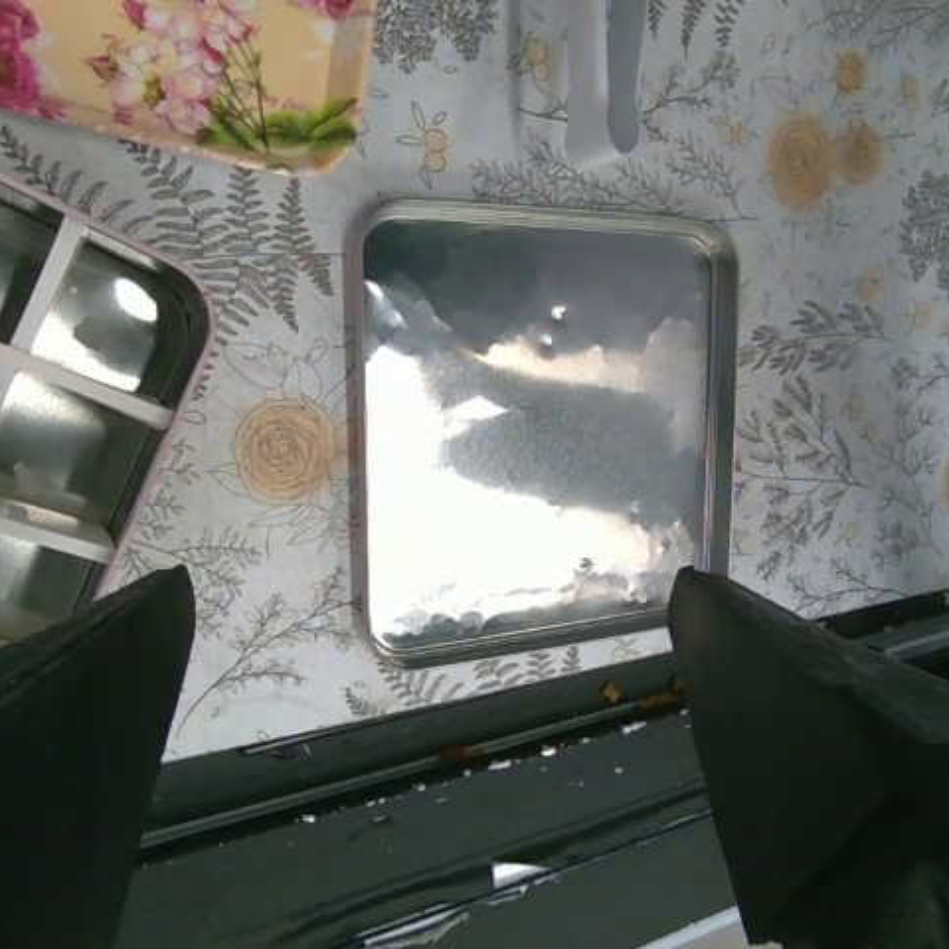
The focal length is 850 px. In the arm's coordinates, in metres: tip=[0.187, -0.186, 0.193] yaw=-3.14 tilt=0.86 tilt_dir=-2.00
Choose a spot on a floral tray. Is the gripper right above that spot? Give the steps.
Floral tray: at (210, 78)
Where the gripper would land: (220, 484)
Error right in the picture: about -0.002 m
Error up in the picture: about 0.143 m
Picture right, in the arm's axes = (cos(yaw), sin(yaw)) = (cos(-3.14), sin(-3.14)) = (-1.000, -0.002)
Picture up, in the arm's axes = (-sin(yaw), cos(yaw)) = (0.002, -1.000)
Move = error right * picture right + error up * picture up = -0.002 * (-1.000, -0.002) + 0.143 * (0.002, -1.000) = (0.002, -0.143) m
New position = tip + move = (0.187, -0.186) + (0.002, -0.143) = (0.189, -0.329) m
Length of the move = sqrt(0.002^2 + (-0.143)^2) = 0.143 m
Lined up (within 0.02 m)? 0.143 >= 0.02, so no
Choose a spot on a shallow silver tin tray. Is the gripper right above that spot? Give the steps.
Shallow silver tin tray: at (542, 321)
Where the gripper would land: (220, 484)
Error right in the picture: about 0.136 m
Error up in the picture: about 0.065 m
Picture right, in the arm's axes = (cos(yaw), sin(yaw)) = (cos(-3.14), sin(-3.14)) = (-1.000, -0.002)
Picture up, in the arm's axes = (-sin(yaw), cos(yaw)) = (0.002, -1.000)
Move = error right * picture right + error up * picture up = 0.136 * (-1.000, -0.002) + 0.065 * (0.002, -1.000) = (-0.136, -0.065) m
New position = tip + move = (0.187, -0.186) + (-0.136, -0.065) = (0.051, -0.251) m
Length of the move = sqrt((-0.136)^2 + (-0.065)^2) = 0.151 m
Lined up (within 0.02 m)? 0.151 >= 0.02, so no
